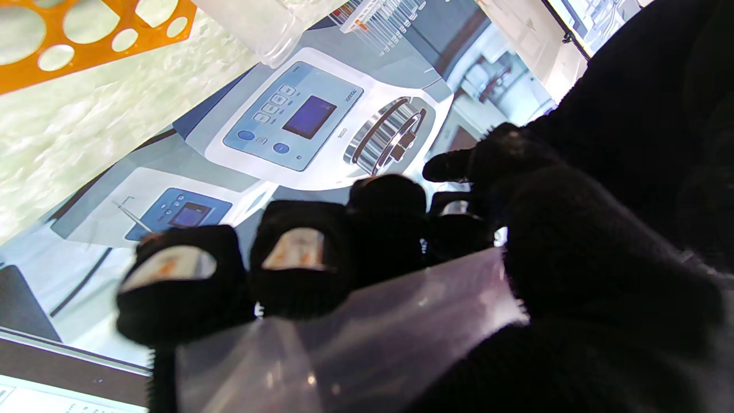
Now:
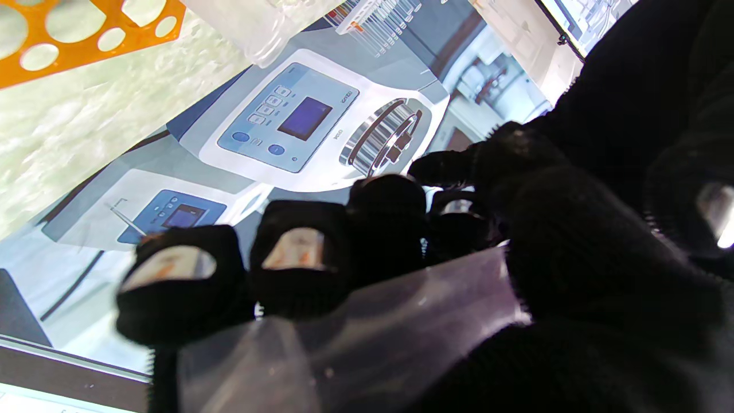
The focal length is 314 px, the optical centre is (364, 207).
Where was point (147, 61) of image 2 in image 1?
[156, 60]
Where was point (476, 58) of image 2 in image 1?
[480, 56]
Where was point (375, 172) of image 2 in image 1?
[379, 171]
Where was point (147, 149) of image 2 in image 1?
[154, 147]
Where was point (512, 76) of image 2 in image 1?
[517, 74]
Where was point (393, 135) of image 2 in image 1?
[397, 134]
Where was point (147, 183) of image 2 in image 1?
[154, 181]
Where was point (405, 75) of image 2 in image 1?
[409, 73]
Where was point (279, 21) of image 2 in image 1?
[290, 21]
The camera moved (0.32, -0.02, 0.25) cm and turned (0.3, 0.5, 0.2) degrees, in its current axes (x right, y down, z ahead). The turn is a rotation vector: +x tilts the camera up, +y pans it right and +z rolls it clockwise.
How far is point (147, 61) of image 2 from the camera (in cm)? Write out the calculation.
Same point in image 1: (156, 60)
Lens distortion: small
With the camera's turn undone = (156, 60) rotated by (-0.3, -0.5, -0.2) degrees = (152, 62)
Disparity in x = 152 - 147 = 5 px, too small to triangulate
Estimated depth ~ 29.1 cm
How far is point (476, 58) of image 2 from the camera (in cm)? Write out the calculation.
Same point in image 1: (480, 56)
Lens distortion: small
With the camera's turn undone = (480, 56) rotated by (-0.3, -0.5, -0.2) degrees = (476, 58)
Disparity in x = 476 - 476 = 0 px, too small to triangulate
Estimated depth ~ 115.4 cm
